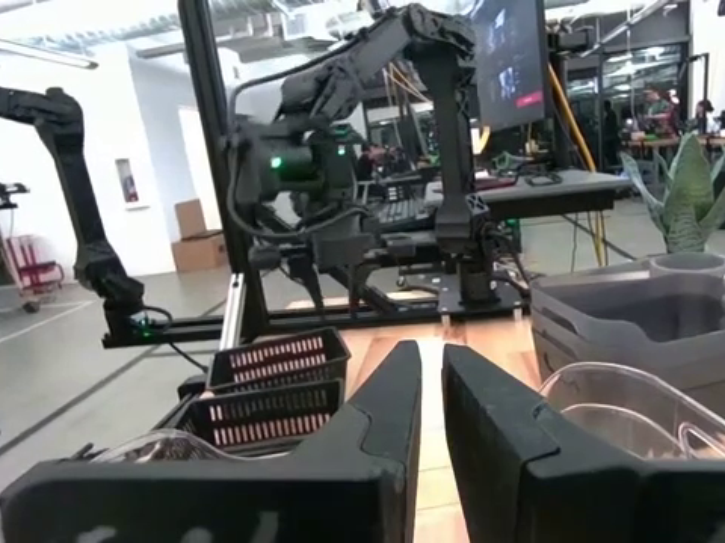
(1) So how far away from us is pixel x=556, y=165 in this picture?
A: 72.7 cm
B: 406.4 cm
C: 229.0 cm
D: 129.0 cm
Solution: D: 129.0 cm
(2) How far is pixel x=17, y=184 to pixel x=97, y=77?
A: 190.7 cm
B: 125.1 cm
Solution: B: 125.1 cm
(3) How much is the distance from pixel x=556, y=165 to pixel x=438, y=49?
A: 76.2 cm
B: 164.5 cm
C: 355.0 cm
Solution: A: 76.2 cm
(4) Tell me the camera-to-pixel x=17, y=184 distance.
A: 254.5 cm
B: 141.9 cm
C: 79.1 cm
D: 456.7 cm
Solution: D: 456.7 cm
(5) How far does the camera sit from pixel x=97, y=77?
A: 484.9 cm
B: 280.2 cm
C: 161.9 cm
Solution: A: 484.9 cm
